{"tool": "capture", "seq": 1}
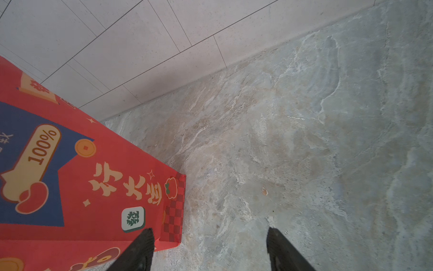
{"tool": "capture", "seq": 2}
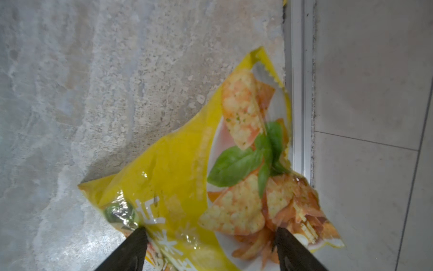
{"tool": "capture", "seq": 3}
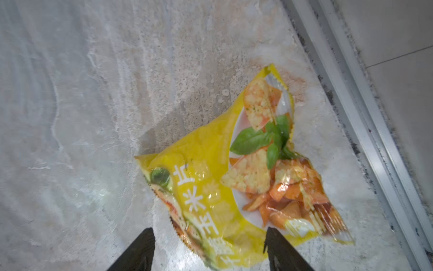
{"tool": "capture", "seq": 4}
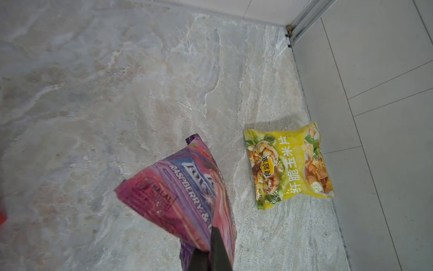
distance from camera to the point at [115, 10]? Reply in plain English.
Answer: From the look of it, the point at [115, 10] is 27.7 cm from the camera.
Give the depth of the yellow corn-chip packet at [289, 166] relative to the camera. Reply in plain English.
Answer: Measured from the camera, the yellow corn-chip packet at [289, 166] is 26.4 cm away.
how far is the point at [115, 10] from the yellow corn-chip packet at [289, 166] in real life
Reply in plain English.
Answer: The segment joining the yellow corn-chip packet at [289, 166] and the point at [115, 10] has a length of 37.9 cm.
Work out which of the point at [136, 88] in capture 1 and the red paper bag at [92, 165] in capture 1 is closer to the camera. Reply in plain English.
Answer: Comparing the point at [136, 88] in capture 1 and the red paper bag at [92, 165] in capture 1, the smaller distance from the camera belongs to the red paper bag at [92, 165] in capture 1.
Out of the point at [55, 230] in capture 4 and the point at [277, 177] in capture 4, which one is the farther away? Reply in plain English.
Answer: Measured from the camera, the farther of the point at [55, 230] in capture 4 and the point at [277, 177] in capture 4 is the point at [277, 177] in capture 4.
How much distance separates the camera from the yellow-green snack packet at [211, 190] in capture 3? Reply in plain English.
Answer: Along the camera's viewing axis, the yellow-green snack packet at [211, 190] in capture 3 is 10.5 cm out.
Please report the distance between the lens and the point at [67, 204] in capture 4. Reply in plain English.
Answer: From the look of it, the point at [67, 204] in capture 4 is 18.5 cm from the camera.
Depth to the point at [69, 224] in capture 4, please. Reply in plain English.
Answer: The distance between the lens and the point at [69, 224] in capture 4 is 18.0 cm.
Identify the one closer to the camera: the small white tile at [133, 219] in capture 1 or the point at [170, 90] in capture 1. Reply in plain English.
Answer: Out of the small white tile at [133, 219] in capture 1 and the point at [170, 90] in capture 1, closest to the camera is the small white tile at [133, 219] in capture 1.
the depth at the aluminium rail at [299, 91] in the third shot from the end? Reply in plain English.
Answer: The depth of the aluminium rail at [299, 91] in the third shot from the end is 18.9 cm.
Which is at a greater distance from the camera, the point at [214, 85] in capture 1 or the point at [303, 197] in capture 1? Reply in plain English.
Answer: Between the point at [214, 85] in capture 1 and the point at [303, 197] in capture 1, the more distant from the lens is the point at [214, 85] in capture 1.
